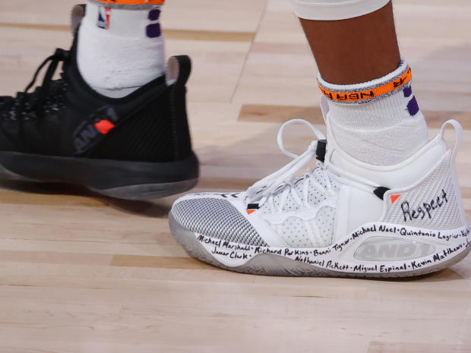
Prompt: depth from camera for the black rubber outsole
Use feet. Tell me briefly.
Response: 5.2 ft or so.

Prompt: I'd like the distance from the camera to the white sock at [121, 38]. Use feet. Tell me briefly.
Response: The white sock at [121, 38] sits about 5.0 ft away.

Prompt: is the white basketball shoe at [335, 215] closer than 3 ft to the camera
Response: Nope

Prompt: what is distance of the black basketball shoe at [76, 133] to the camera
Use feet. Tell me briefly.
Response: Roughly 5.1 ft.

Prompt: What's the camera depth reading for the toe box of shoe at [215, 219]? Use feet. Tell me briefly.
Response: Around 4.8 ft.

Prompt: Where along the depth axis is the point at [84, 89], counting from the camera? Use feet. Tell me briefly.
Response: Around 5.1 ft.

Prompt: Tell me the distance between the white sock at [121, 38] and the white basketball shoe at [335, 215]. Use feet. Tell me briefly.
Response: Estimated: 1.1 ft.

